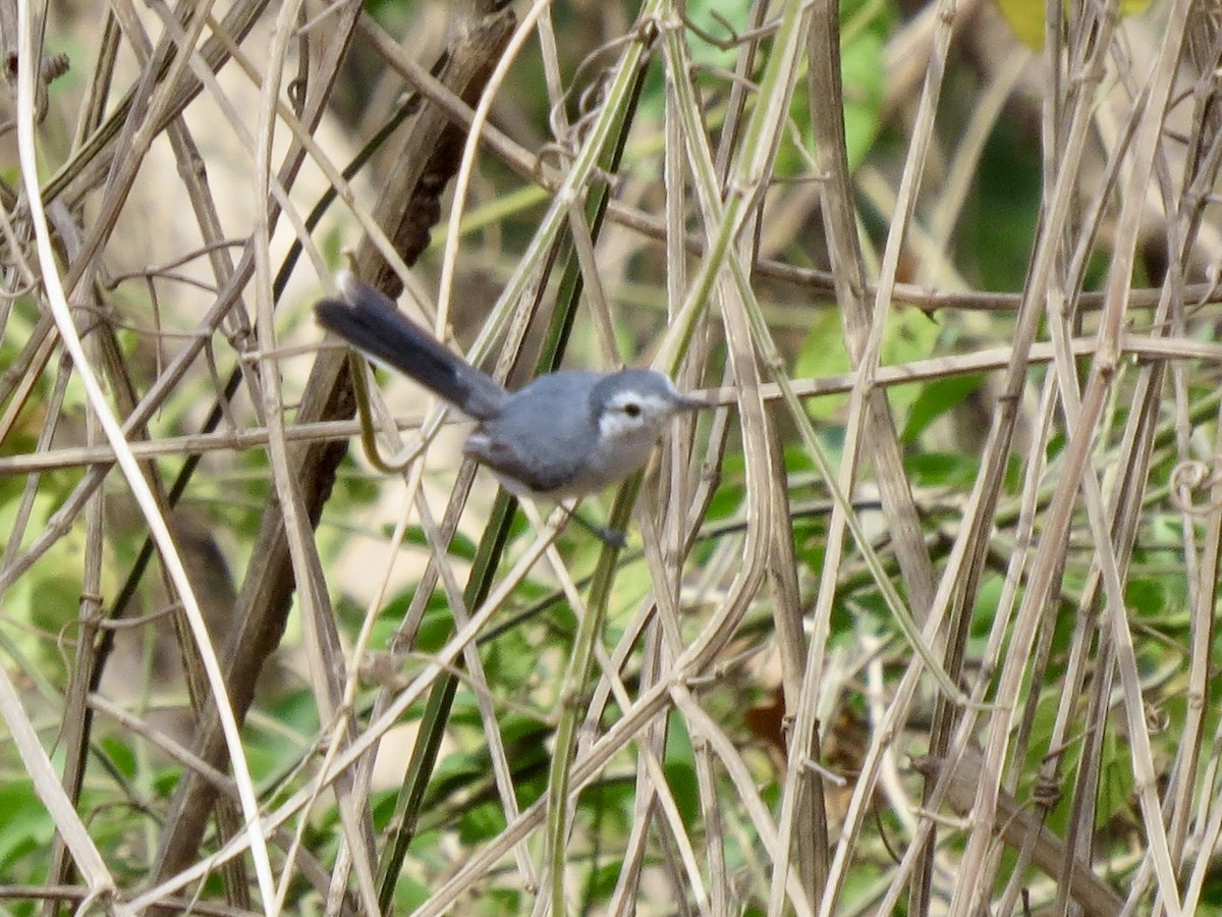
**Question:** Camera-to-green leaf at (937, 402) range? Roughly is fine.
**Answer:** around 695 millimeters

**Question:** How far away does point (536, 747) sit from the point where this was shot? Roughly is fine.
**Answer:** around 720 millimeters

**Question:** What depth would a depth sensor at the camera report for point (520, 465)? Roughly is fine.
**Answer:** around 567 millimeters

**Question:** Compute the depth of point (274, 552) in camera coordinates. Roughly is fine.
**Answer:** around 622 millimeters

